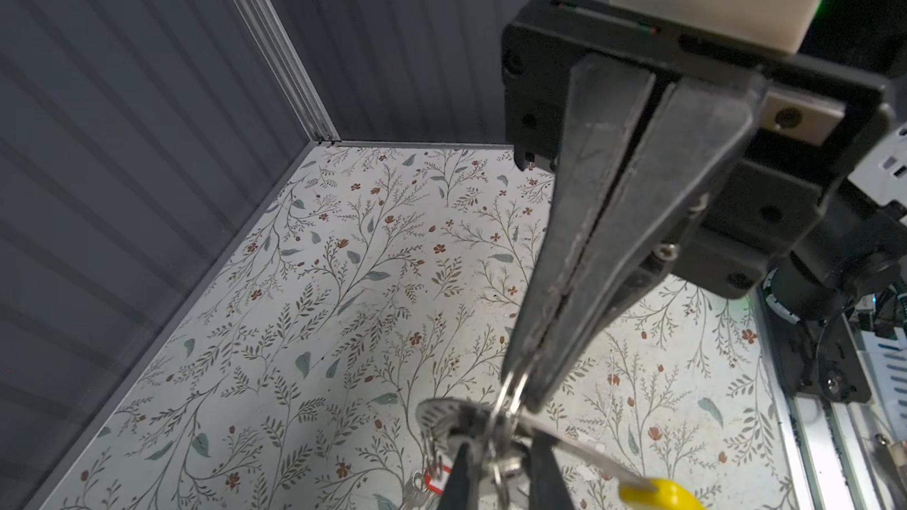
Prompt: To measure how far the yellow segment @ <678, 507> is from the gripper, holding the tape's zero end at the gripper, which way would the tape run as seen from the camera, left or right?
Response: right

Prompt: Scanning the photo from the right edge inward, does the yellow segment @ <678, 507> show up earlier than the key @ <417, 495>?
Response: yes

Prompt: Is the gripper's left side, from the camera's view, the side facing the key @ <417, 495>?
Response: yes

